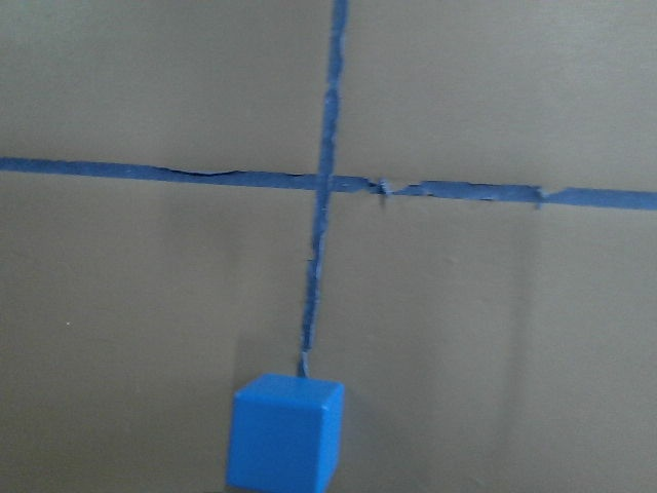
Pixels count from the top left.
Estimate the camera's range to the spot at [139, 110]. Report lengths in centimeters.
31.8 centimeters
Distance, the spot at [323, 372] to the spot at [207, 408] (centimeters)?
7.9 centimeters
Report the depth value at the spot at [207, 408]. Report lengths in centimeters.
30.1 centimeters
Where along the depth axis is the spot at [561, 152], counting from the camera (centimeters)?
26.8 centimeters
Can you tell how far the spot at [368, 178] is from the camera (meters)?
0.287 meters
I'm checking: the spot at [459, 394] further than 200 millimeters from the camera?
yes
